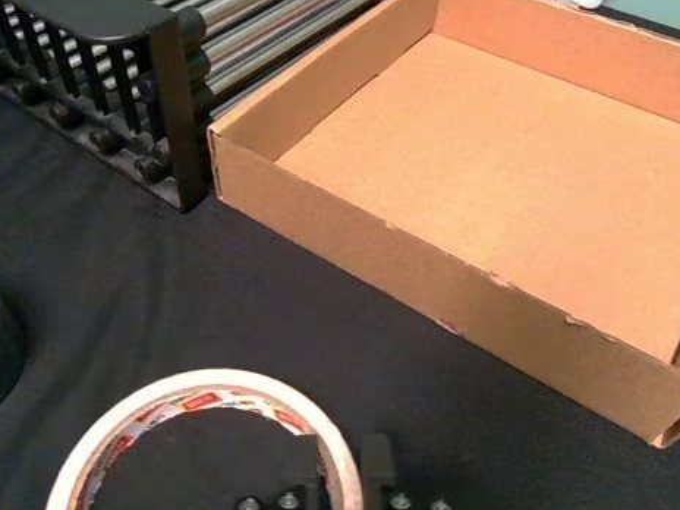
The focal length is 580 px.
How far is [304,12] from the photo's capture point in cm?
26.9

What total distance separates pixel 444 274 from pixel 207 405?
93mm

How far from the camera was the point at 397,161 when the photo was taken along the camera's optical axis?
0.285 m

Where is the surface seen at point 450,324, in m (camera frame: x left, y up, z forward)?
(-0.041, -0.026, 0.218)

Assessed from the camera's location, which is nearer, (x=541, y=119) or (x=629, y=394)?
(x=629, y=394)

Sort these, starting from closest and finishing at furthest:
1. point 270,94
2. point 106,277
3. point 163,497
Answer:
point 163,497
point 106,277
point 270,94

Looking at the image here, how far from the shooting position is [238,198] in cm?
25.2

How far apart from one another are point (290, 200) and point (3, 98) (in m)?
0.194

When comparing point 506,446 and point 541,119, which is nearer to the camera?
point 506,446

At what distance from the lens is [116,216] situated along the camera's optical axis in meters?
0.254

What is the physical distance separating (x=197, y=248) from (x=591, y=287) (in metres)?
0.164

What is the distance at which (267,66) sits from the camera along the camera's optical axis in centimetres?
26.4

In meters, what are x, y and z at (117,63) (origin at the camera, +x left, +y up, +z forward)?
(0.089, 0.076, 0.229)

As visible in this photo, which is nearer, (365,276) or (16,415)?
(16,415)

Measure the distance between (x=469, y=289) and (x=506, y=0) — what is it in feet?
0.705

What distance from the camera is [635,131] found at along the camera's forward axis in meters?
0.311

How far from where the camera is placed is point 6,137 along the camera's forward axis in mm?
289

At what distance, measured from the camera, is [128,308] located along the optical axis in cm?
22.1

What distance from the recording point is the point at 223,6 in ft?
0.735

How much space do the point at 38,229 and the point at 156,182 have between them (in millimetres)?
54

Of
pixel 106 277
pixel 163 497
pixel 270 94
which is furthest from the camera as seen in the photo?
pixel 270 94

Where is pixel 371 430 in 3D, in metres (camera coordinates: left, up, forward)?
(-0.010, -0.059, 0.192)

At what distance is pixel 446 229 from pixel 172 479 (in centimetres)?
15.1
